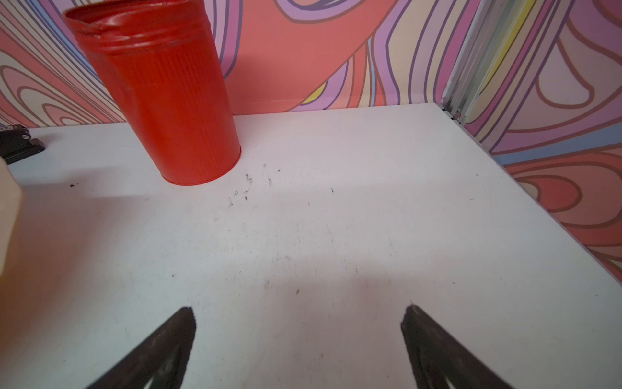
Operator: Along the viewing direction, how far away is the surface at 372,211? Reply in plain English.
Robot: In this image, the depth of the surface at 372,211 is roughly 8.8 in.
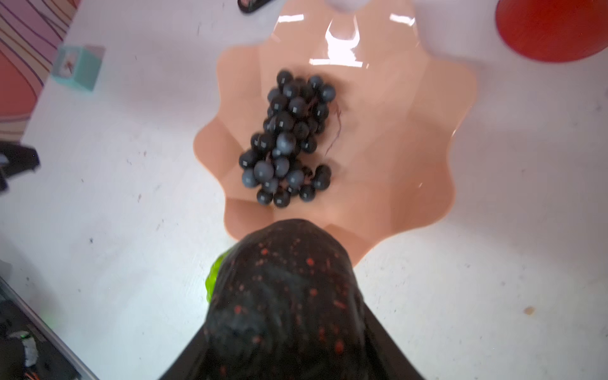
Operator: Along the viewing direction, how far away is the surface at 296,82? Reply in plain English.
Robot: In this image, the depth of the surface at 296,82 is roughly 8.4 in.
